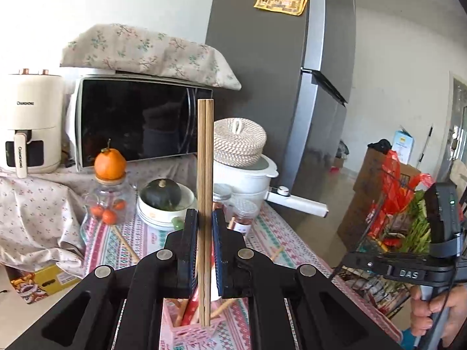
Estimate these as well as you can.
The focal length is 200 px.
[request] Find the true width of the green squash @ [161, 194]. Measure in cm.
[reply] ~10.3 cm
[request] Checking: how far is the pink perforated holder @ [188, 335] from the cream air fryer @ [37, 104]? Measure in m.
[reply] ~0.619 m
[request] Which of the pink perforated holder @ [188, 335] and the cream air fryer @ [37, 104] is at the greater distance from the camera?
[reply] the cream air fryer
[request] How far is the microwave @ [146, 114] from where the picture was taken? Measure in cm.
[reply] ~58.0 cm
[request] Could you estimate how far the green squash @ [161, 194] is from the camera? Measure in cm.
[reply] ~50.6 cm
